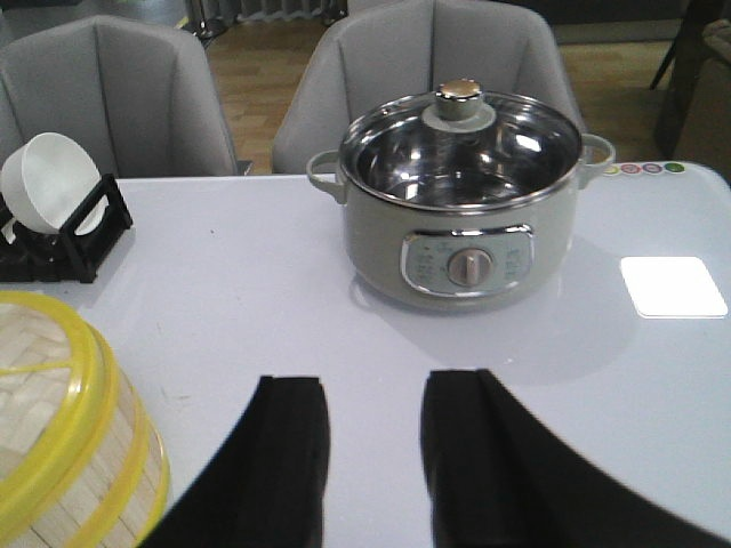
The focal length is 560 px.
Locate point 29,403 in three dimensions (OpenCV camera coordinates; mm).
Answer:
(-201, 86, 342)

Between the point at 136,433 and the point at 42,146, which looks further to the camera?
the point at 42,146

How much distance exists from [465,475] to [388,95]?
0.858m

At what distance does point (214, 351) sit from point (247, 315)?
0.176ft

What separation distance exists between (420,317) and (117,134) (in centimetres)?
65.9

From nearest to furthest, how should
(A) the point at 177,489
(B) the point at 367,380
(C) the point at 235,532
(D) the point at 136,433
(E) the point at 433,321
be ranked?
(C) the point at 235,532 < (D) the point at 136,433 < (A) the point at 177,489 < (B) the point at 367,380 < (E) the point at 433,321

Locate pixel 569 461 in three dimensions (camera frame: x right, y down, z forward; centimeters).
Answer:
(2.9, 2.9, 8.0)

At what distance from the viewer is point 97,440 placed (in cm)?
35.3

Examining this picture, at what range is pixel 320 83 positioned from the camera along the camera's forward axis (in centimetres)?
86.9

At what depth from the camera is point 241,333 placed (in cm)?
58.2

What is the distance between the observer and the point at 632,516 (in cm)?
6.8

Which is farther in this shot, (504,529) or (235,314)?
(235,314)

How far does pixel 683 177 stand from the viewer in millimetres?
739

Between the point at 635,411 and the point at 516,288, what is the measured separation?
0.143 meters

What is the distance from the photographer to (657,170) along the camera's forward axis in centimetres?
75.4

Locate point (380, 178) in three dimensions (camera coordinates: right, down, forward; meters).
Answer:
(0.019, -0.083, 0.567)

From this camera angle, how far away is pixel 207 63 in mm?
880

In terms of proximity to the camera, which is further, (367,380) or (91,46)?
(91,46)

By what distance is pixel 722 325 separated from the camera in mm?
545

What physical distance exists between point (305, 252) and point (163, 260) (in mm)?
172

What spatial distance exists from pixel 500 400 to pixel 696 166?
793 millimetres

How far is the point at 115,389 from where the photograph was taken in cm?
38.5

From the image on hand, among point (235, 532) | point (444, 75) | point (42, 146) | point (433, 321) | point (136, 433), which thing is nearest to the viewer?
point (235, 532)
